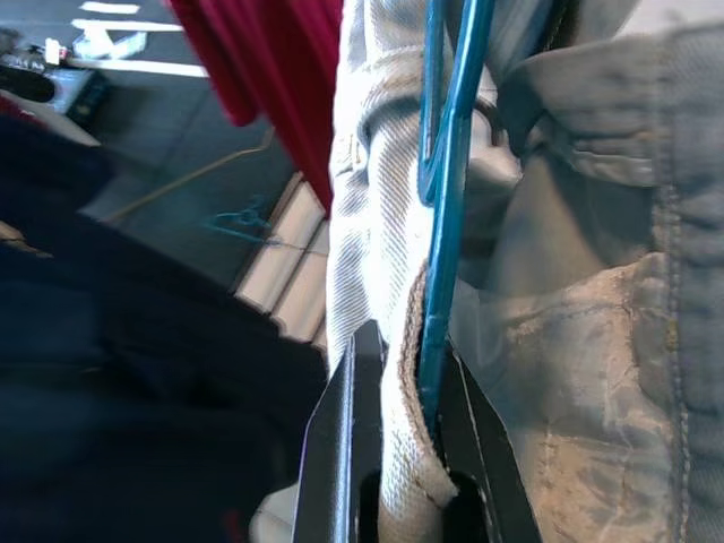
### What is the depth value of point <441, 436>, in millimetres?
69 millimetres

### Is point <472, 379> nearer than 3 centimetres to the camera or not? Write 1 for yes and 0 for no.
0

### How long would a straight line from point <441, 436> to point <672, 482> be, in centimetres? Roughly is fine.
6 centimetres

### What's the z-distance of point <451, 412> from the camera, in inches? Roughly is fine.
3 inches

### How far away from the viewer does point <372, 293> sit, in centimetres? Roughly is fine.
11 centimetres

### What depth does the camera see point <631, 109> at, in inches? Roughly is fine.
4 inches

